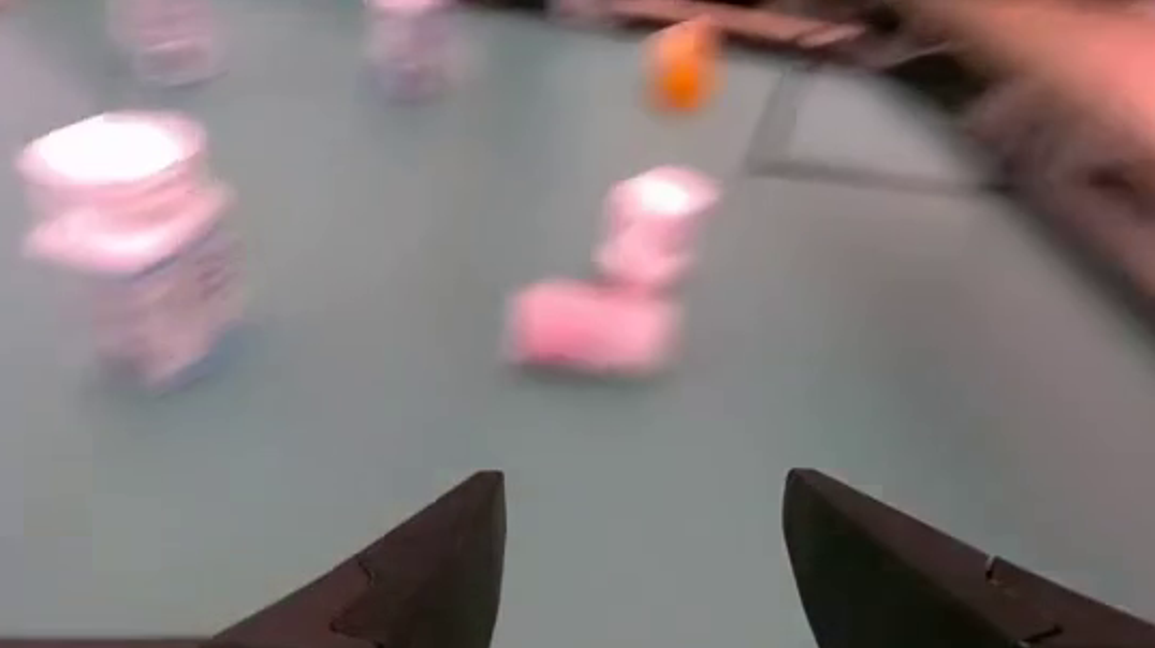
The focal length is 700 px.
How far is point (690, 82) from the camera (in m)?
0.528
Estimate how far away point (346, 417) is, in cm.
26.4
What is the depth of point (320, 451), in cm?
25.1
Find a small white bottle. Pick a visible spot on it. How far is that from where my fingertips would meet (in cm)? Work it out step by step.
Where the fingertips would meet: at (643, 495), depth: about 10.9 cm
Small white bottle: at (132, 202), depth: about 21.4 cm
Forward = object depth - fingertip depth = 21.4 - 10.9 = 10.5 cm
Right of the fingertips: about -14.8 cm
Down from the fingertips: about -7.3 cm
Distance = sqrt(forward^2 + right^2 + down^2) = sqrt(10.5^2 + (-14.8)^2 + (-7.3)^2) = 19.6 cm
